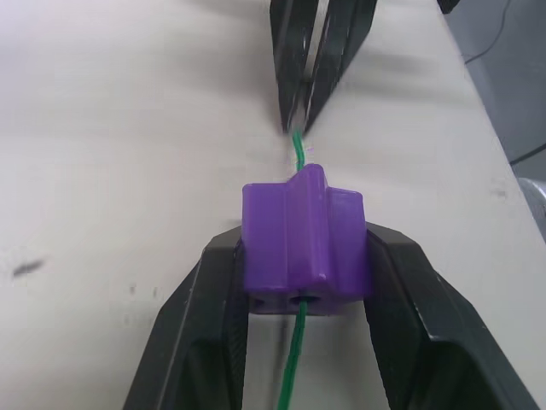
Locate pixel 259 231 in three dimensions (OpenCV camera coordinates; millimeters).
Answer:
(-3, 7, 82)

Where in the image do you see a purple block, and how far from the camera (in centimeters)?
(305,240), 7.5 centimeters

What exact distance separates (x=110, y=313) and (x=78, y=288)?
0.011 metres

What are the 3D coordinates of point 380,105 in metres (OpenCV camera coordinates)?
(0.045, -0.041, 0.139)

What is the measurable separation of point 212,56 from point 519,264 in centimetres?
13.8

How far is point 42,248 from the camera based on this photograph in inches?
3.66

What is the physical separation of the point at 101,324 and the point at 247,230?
4.5 centimetres

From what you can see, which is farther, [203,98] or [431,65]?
[431,65]

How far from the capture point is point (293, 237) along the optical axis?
7.9 cm

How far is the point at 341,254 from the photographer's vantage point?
7.9 centimetres

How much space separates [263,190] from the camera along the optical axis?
0.287ft

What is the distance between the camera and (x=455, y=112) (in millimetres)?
144

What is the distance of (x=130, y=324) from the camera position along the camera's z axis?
8.6cm

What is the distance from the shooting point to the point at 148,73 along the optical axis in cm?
13.2

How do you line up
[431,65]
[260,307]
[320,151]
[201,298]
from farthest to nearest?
[431,65]
[320,151]
[260,307]
[201,298]

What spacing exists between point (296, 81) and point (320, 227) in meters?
0.060

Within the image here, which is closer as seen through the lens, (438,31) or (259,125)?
(259,125)

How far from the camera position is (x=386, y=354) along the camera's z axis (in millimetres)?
72
